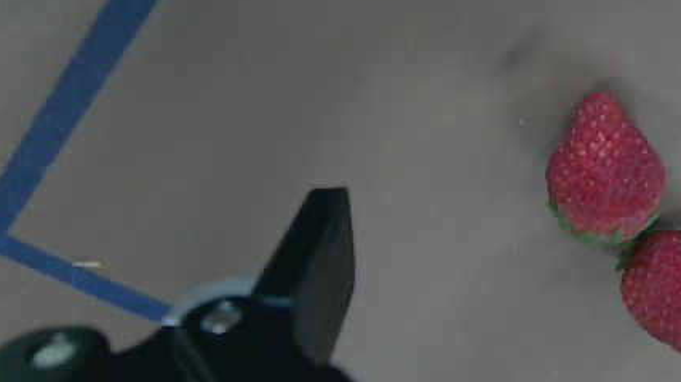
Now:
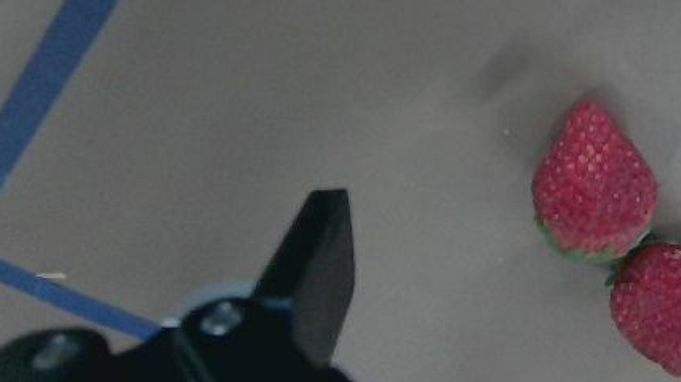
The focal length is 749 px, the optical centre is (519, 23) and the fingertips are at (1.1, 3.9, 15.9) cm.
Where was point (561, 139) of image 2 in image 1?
[574, 128]
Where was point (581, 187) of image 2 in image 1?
[592, 172]
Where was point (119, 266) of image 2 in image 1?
[150, 254]
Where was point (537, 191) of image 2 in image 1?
[552, 176]
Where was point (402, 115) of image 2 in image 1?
[421, 108]
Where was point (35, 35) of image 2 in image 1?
[79, 33]
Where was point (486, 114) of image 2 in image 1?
[503, 105]
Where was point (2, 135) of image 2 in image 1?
[44, 128]
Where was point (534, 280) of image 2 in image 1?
[547, 266]
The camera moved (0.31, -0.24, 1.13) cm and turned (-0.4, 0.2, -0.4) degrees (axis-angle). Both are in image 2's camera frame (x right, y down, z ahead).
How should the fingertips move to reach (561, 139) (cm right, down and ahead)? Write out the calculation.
Same point in image 1: (574, 128)
Lens distortion: small
Corrected for the turn = (574, 128) rotated by (0.4, -0.2, 0.4) degrees = (571, 123)
Shift in y = 123 − 139 = -16 px
Pixels from centre = 123 − 23 = 100 px
Depth = (focal length × move down − pixels from centre × move ahead) ÷ shift = (749 × (-0.24) − 100 × 1.13) ÷ (-16) = (-179.76 − 113) ÷ (-16) = -292.76 ÷ (-16) = 18.3 cm
Right of the camera = (x − centre x) × depth ÷ focal length = (561 − 519) × 18.3 ÷ 749 = 1.0 cm
Down from the camera = (y − centre y) × depth ÷ focal length = (139 − 23) × 18.3 ÷ 749 = 2.8 cm
Offset = (right, down, depth) − fingertips = (1.0, 2.8, 18.3) − (1.1, 3.9, 15.9) = (-0.1, -1.1, 2.4) cm
If I closed now, would that point be between the fingertips? no
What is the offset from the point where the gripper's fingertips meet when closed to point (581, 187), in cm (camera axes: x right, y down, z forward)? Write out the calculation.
Same point in image 1: (592, 172)
Lens distortion: small
Corrected for the turn = (592, 172) rotated by (0.4, -0.2, 0.4) degrees = (588, 167)
Shift in y = 167 − 187 = -20 px
Pixels from centre = 167 − 23 = 144 px
Depth = (focal length × move down − pixels from centre × move ahead) ÷ shift = (749 × (-0.24) − 144 × 1.13) ÷ (-20) = (-179.76 − 162.72) ÷ (-20) = -342.48 ÷ (-20) = 17.1 cm
Right of the camera = (x − centre x) × depth ÷ focal length = (581 − 519) × 17.1 ÷ 749 = 1.4 cm
Down from the camera = (y − centre y) × depth ÷ focal length = (187 − 23) × 17.1 ÷ 749 = 3.7 cm
Offset = (right, down, depth) − fingertips = (1.4, 3.7, 17.1) − (1.1, 3.9, 15.9) = (0.3, -0.2, 1.2) cm
If I closed now, would that point be between the fingertips? maybe
